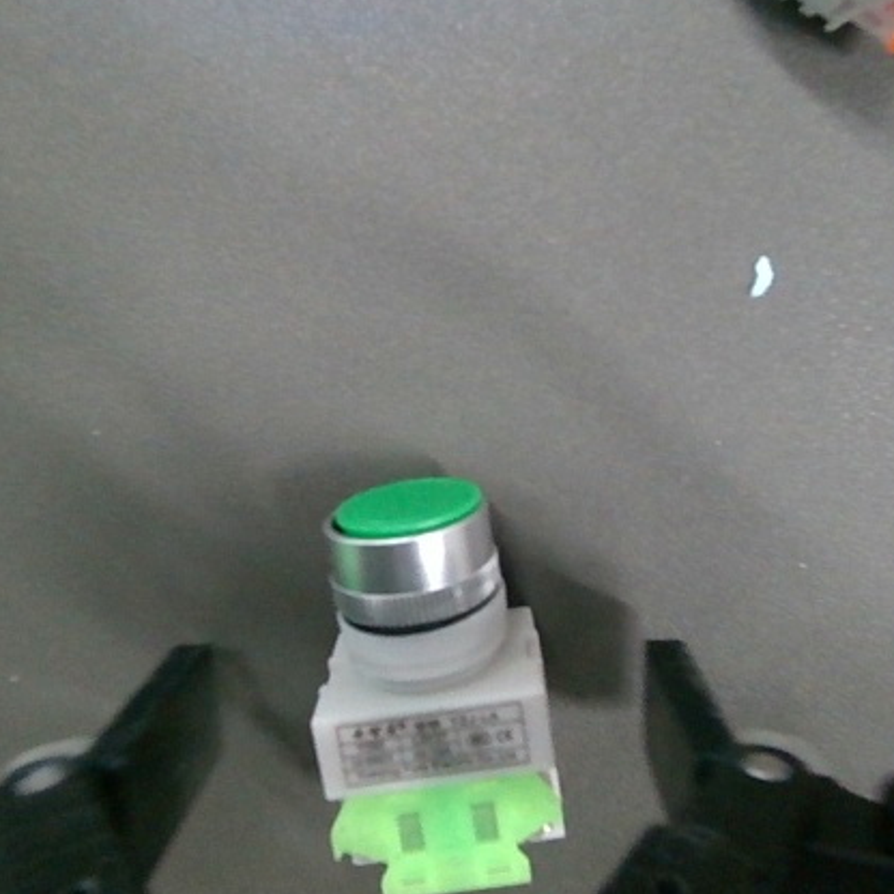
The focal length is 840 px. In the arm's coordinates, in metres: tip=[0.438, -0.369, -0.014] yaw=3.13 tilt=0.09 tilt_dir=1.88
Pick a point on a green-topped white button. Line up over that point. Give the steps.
Green-topped white button: at (430, 669)
Spot straight below the gripper: (433, 706)
Error right in the picture ≈ 0.002 m
Error up in the picture ≈ 0.026 m
Picture right, in the arm's axes = (cos(yaw), sin(yaw)) = (cos(3.13), sin(3.13)) = (-1.000, 0.012)
Picture up, in the arm's axes = (-sin(yaw), cos(yaw)) = (-0.012, -1.000)
Move = error right × picture right + error up × picture up = 0.002 × (-1.000, 0.012) + 0.026 × (-0.012, -1.000) = (-0.002, -0.026) m
Goal = tip + move = (0.438, -0.369) + (-0.002, -0.026) = (0.436, -0.395) m
Distance to move = √((-0.002)² + (-0.026)²) = 0.026 m
Lined up to begin with (within 0.02 m)? 0.026 ≥ 0.02, so no
